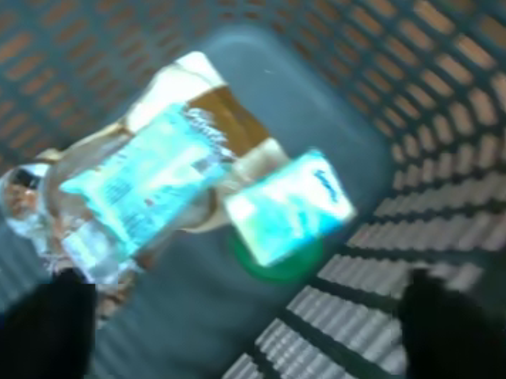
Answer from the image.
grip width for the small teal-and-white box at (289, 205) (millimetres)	53
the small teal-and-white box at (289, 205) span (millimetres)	78
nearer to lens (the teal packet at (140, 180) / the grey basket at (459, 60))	grey basket
